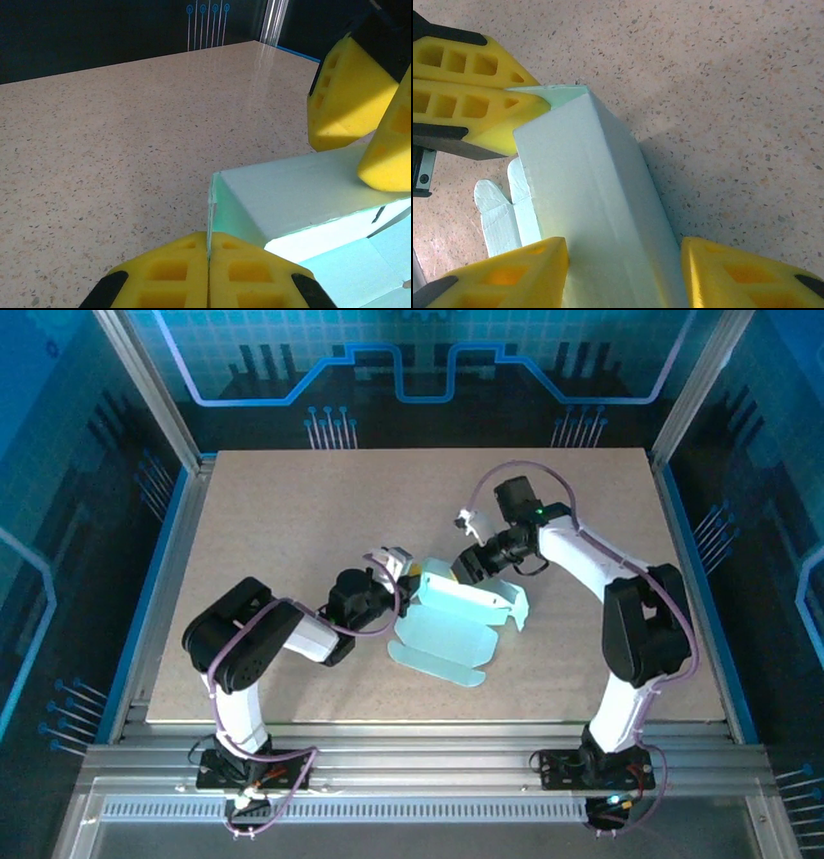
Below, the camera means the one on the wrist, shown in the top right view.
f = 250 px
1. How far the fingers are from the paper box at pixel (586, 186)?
about 0.03 metres
